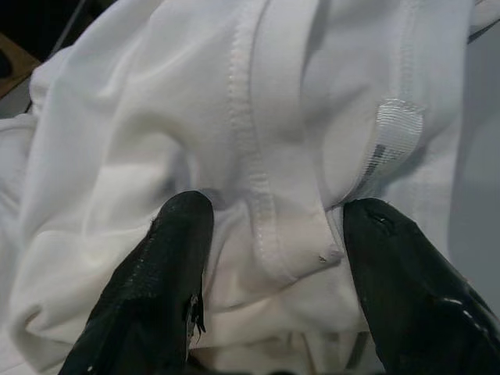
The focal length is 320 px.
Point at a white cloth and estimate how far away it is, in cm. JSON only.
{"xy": [244, 101], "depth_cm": 8.3}
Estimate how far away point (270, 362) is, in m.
0.106
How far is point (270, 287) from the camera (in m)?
0.096
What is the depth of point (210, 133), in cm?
8.9
